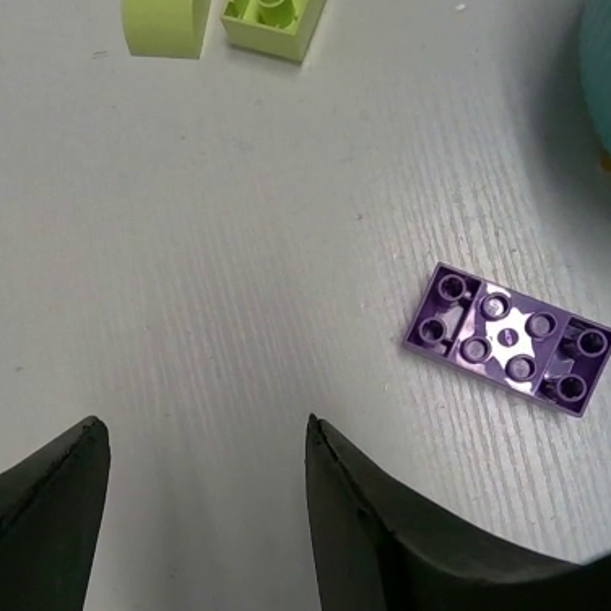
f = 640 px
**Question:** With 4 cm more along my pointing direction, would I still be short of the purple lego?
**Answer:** Yes

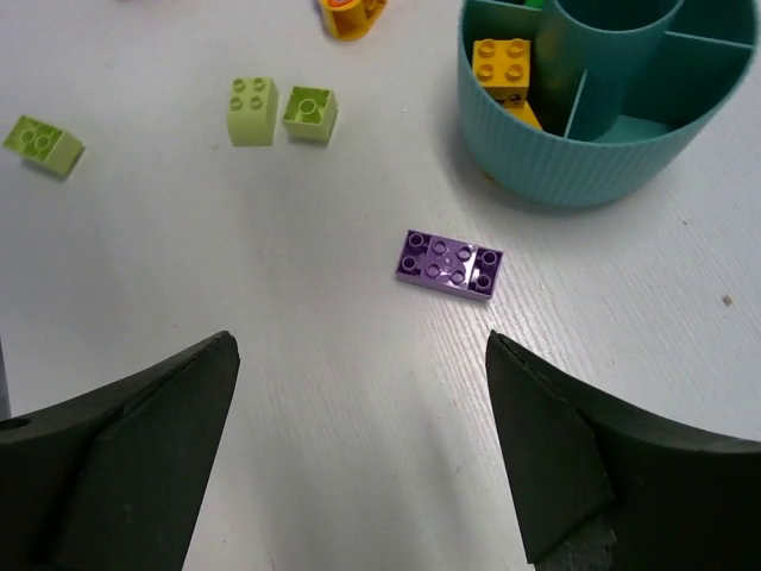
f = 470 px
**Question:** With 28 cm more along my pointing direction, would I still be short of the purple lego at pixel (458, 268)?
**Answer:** No

